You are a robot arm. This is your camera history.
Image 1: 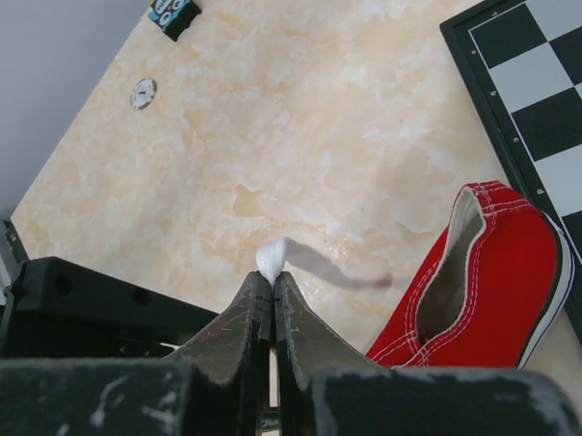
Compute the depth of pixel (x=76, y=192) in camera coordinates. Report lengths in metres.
Estimated at 0.503 meters.
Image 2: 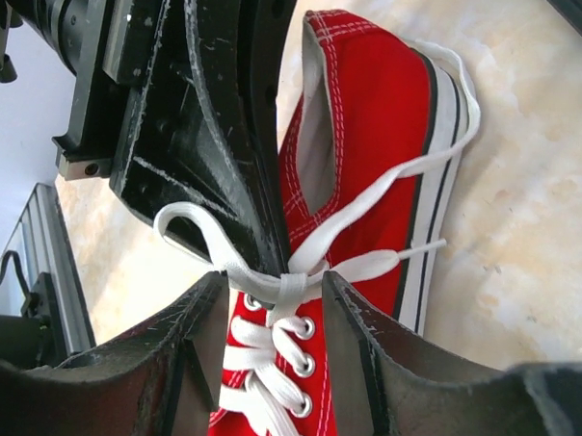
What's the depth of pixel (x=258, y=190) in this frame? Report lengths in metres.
That's 0.162 meters.
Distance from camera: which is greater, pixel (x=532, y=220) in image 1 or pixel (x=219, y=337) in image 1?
Looks like pixel (x=532, y=220) in image 1.
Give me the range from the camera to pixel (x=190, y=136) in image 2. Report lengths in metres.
About 0.166 meters from the camera.
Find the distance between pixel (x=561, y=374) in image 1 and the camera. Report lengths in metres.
I'd estimate 0.228 meters.
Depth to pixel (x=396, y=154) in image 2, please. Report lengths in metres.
0.174 meters, roughly.
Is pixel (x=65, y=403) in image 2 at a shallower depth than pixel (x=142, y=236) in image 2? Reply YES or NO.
YES
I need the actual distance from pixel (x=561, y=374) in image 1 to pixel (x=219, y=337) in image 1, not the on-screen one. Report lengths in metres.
They're about 0.224 meters apart.
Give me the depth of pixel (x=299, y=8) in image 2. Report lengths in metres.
I'd say 0.307 meters.
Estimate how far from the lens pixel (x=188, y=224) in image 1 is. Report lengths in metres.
Looks like 0.396 meters.
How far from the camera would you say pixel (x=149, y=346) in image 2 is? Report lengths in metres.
Looks like 0.080 meters.
